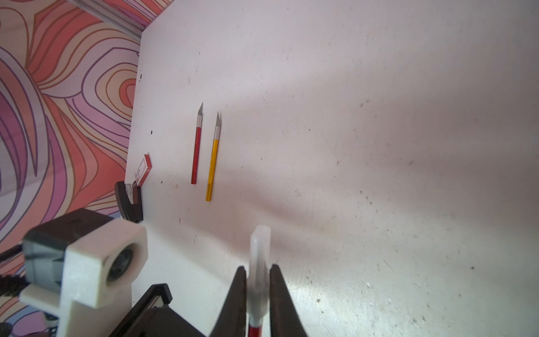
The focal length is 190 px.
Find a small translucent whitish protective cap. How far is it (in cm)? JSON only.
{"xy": [259, 260], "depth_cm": 8.4}
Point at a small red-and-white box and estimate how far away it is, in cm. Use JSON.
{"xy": [144, 166], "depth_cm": 45.4}
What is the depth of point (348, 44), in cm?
19.4
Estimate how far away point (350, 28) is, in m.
0.19
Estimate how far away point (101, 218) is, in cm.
10.9
